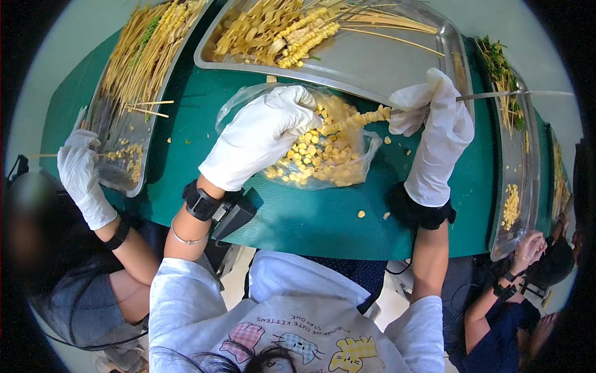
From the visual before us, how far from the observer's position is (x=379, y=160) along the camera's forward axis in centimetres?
27.2

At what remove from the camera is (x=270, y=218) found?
11.23 inches

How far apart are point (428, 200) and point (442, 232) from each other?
0.252 ft

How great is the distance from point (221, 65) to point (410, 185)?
0.301 m

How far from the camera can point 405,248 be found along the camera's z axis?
0.899ft

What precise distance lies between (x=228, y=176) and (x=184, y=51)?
12.19 inches

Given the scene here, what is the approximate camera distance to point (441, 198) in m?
0.171

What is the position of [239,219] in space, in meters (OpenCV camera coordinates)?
(-0.078, 0.044, 0.247)

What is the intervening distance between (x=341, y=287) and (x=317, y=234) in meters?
0.165

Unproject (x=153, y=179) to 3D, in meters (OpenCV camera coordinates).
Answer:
(-0.265, -0.013, 0.280)

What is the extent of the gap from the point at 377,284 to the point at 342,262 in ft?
0.406

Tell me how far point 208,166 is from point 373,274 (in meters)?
0.405

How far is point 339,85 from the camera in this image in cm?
21.8

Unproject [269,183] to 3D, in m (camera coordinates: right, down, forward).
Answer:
(-0.040, -0.004, 0.277)

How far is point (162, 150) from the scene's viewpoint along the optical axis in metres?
0.276

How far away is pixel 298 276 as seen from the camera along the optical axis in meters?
0.358

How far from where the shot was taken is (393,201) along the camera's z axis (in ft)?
0.892

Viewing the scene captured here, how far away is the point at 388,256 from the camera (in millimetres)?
279
